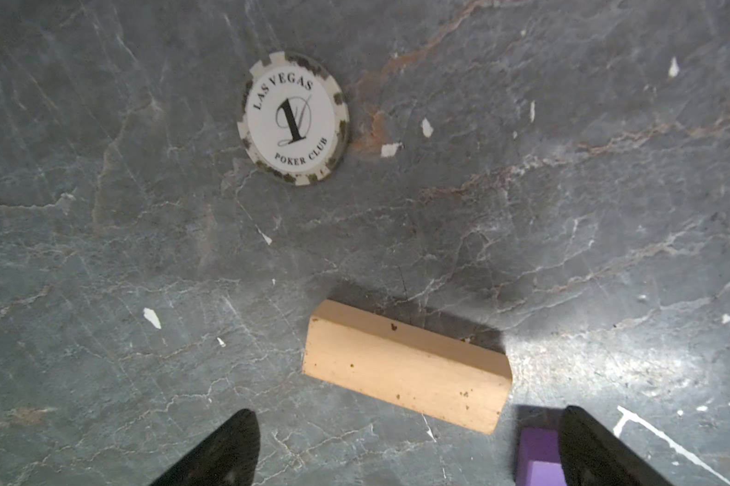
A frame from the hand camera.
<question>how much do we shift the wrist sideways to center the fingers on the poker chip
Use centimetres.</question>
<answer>Left 3.7 centimetres.</answer>
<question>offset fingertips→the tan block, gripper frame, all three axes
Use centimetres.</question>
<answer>Right 0.0 centimetres / up 0.2 centimetres / forward 2.2 centimetres.</answer>
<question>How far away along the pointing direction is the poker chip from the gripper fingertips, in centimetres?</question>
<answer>About 5.3 centimetres.</answer>
